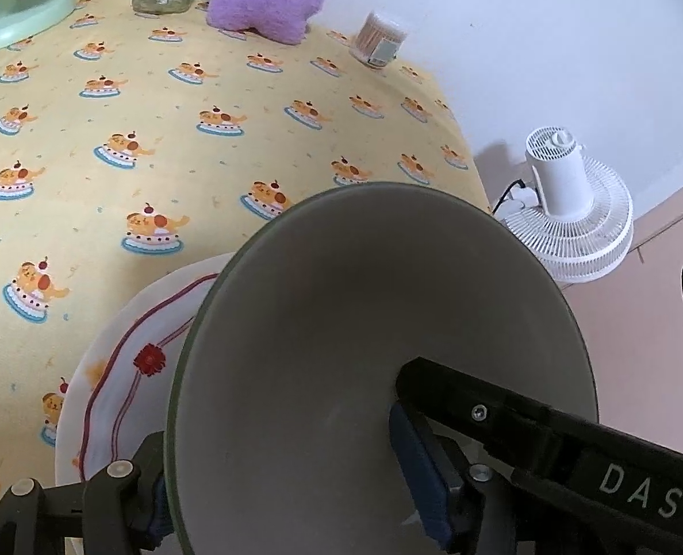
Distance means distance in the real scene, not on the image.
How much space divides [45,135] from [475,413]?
1.007 feet

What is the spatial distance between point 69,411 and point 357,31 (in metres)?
0.560

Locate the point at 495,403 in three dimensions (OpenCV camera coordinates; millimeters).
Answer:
(47, 36, 93)

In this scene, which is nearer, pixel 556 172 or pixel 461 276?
pixel 461 276

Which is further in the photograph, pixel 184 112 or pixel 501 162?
pixel 501 162

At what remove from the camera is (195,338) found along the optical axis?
5.4 cm

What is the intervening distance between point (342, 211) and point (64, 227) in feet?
0.594

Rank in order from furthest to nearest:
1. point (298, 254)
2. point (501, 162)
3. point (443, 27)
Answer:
point (501, 162) > point (443, 27) > point (298, 254)

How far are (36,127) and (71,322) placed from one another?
6.68 inches

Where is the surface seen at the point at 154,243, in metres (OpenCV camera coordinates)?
(-0.108, -0.022, 0.185)

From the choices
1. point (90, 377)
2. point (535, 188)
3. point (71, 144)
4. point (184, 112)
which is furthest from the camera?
point (535, 188)

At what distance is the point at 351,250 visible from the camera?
0.099 m

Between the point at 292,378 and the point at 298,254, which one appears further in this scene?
the point at 292,378

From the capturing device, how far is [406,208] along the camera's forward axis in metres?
0.095

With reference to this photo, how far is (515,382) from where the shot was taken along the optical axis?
11.2 centimetres

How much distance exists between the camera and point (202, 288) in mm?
134

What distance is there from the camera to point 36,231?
15.2cm

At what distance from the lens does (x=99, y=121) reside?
0.202 m

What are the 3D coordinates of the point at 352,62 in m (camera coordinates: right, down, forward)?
(0.022, -0.277, 0.394)

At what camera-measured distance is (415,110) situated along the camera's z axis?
394 millimetres

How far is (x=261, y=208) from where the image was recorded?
9.03 inches

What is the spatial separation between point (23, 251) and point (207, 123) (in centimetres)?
16.5
